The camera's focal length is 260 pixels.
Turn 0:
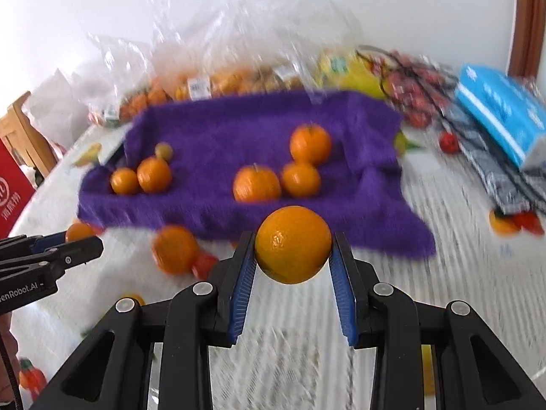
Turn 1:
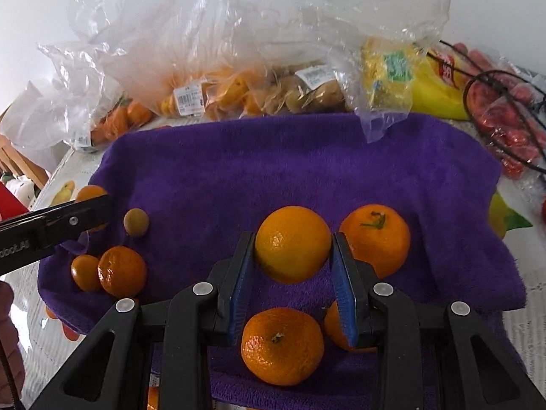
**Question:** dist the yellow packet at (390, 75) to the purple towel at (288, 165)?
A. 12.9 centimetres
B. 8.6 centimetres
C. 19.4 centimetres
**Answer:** A

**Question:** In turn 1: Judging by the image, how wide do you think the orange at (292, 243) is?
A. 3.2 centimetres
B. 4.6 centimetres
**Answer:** A

